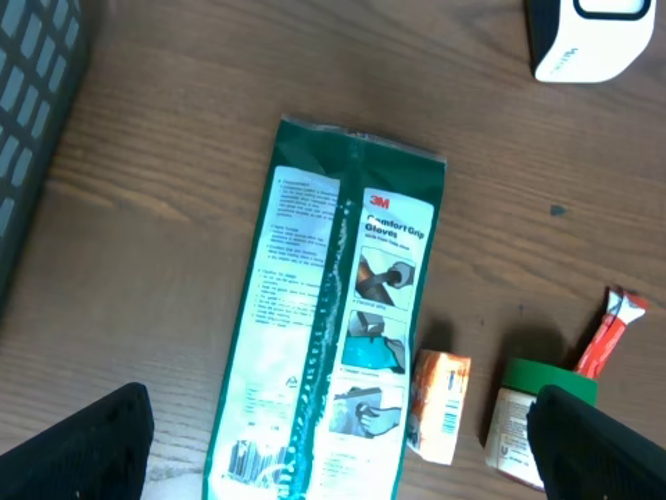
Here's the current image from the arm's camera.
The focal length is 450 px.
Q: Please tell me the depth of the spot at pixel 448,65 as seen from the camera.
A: 420 millimetres
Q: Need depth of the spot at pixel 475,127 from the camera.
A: 412 millimetres
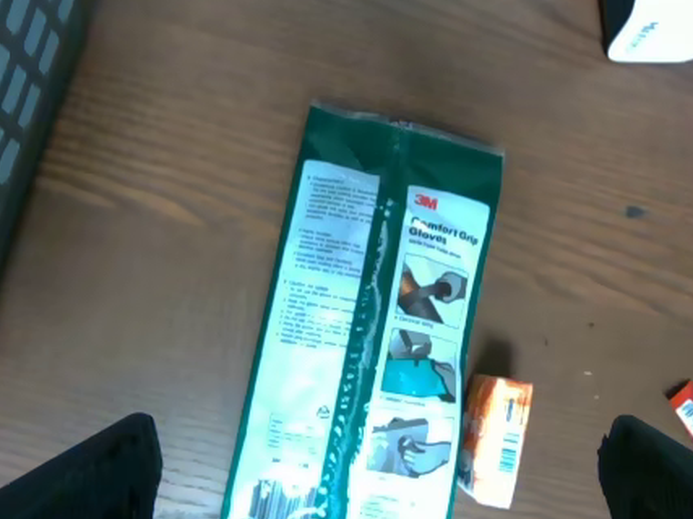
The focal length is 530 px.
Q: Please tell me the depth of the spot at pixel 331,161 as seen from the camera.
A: 342 millimetres
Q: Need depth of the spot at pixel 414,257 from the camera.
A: 333 millimetres
